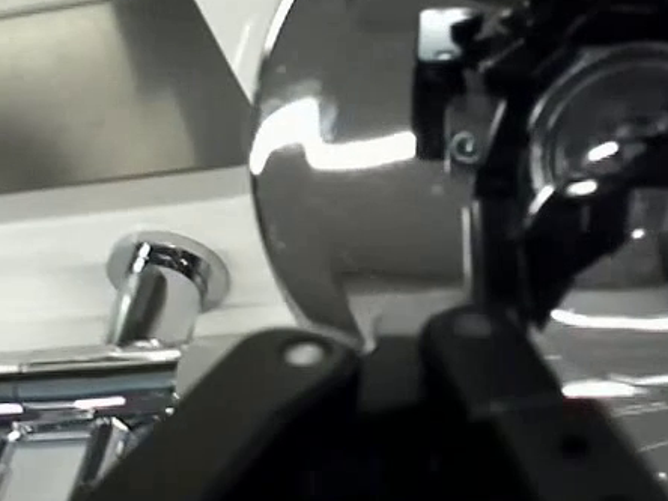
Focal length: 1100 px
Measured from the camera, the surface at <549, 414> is 10.1 centimetres away.
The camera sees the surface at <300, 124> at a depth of 18.5 centimetres.
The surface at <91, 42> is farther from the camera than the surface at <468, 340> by 52.2 centimetres.
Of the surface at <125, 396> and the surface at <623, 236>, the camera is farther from the surface at <125, 396>.
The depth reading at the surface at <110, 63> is 64.9 centimetres.
